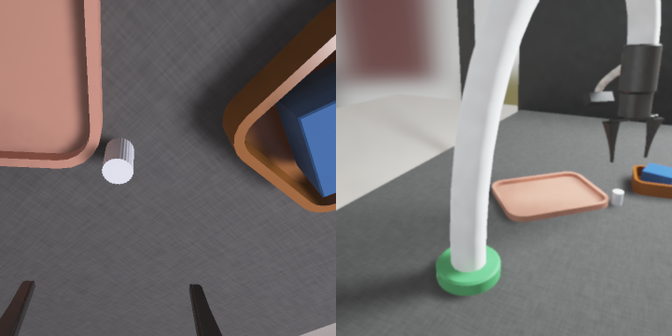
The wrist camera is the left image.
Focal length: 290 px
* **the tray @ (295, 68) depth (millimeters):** 155
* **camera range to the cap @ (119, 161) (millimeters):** 176
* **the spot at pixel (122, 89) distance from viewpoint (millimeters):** 178
